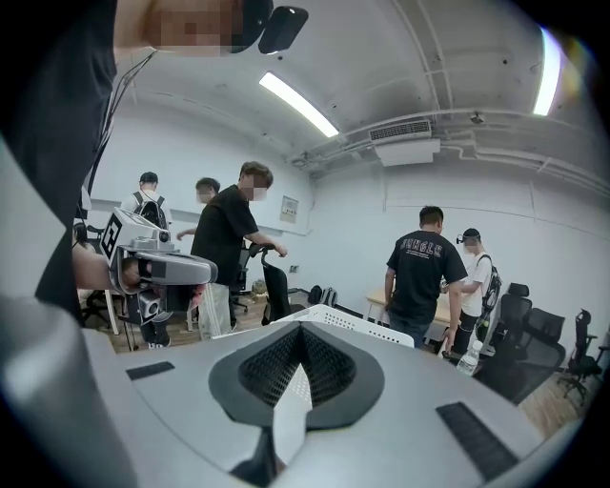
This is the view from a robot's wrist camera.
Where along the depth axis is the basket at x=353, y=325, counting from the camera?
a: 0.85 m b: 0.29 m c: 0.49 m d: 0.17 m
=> c
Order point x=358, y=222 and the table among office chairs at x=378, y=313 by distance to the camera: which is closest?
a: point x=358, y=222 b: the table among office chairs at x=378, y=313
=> b
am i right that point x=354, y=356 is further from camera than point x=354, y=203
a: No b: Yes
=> a
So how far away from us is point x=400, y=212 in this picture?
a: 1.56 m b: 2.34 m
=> b
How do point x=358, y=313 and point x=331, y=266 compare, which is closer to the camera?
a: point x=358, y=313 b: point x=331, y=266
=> a
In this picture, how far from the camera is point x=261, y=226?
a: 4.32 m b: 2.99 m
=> b
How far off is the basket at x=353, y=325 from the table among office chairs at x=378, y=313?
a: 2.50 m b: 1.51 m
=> a
